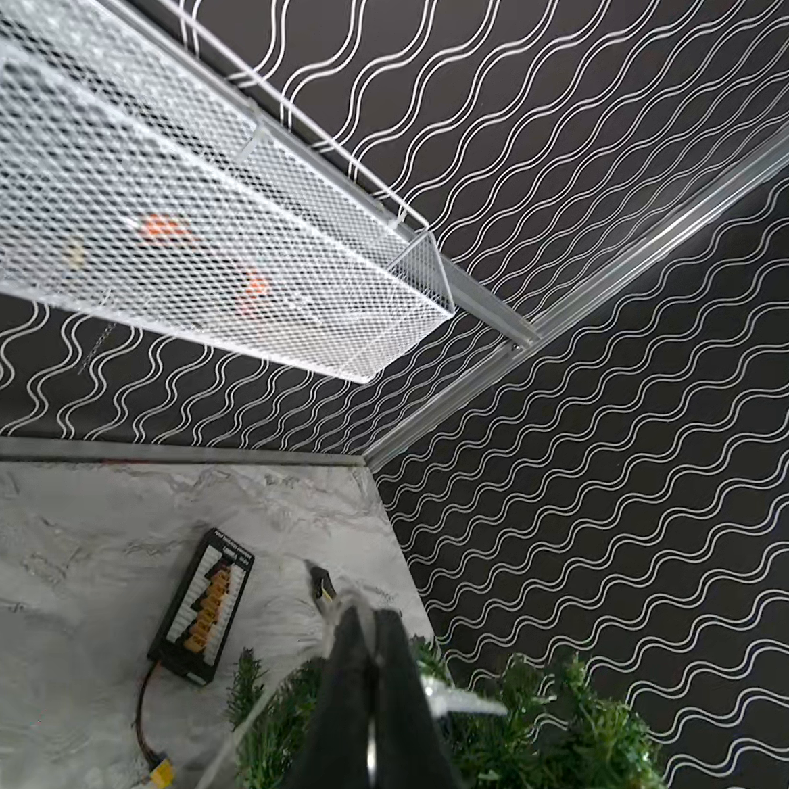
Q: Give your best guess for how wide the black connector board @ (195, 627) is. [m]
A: 0.07 m.
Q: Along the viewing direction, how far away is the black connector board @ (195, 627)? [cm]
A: 48 cm.
